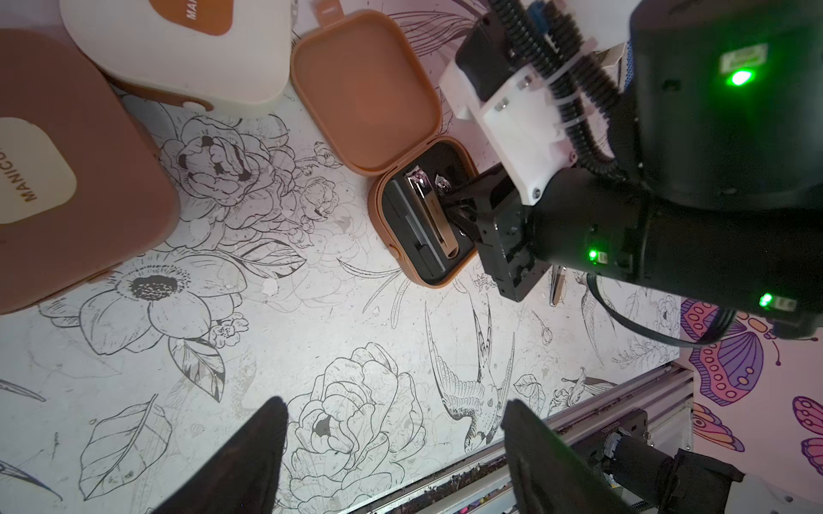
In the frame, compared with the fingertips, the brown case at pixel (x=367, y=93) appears higher.
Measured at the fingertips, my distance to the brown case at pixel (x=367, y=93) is 0.23 m.
